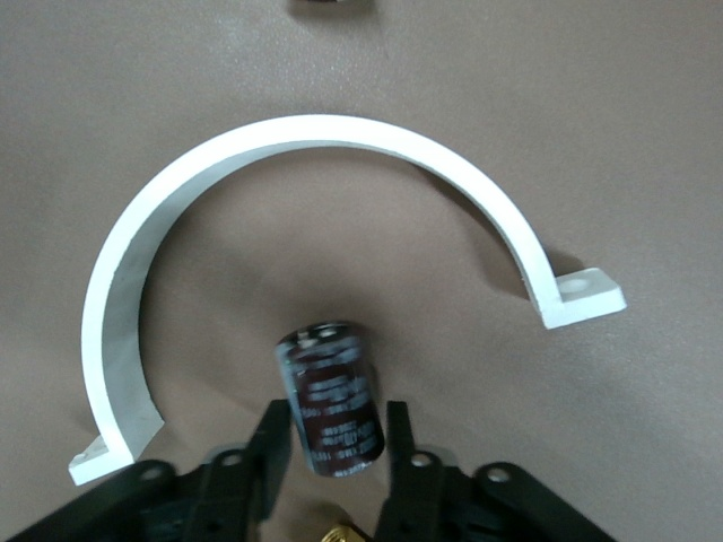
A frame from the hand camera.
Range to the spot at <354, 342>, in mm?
150
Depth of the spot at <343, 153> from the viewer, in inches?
5.9
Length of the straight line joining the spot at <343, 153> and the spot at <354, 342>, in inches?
2.5
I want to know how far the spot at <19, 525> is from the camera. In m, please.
0.186
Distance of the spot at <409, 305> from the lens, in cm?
16.0
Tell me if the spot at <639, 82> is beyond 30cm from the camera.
No
